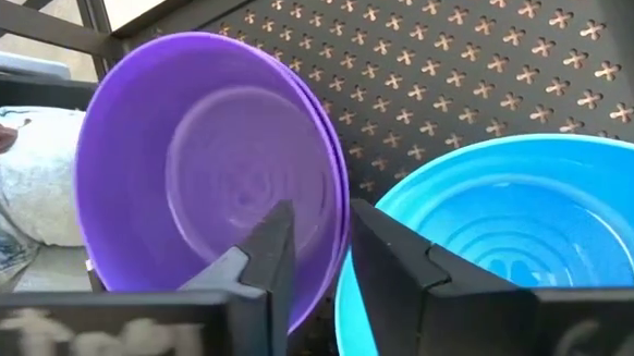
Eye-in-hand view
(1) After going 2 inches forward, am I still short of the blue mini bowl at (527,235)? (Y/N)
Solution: N
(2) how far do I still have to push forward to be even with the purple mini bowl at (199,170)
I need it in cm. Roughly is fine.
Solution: Something like 7 centimetres.
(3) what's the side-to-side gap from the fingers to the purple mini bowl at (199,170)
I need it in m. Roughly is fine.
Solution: 0.06 metres to the left.
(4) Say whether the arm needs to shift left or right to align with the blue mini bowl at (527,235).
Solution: Pretty sure it's right.
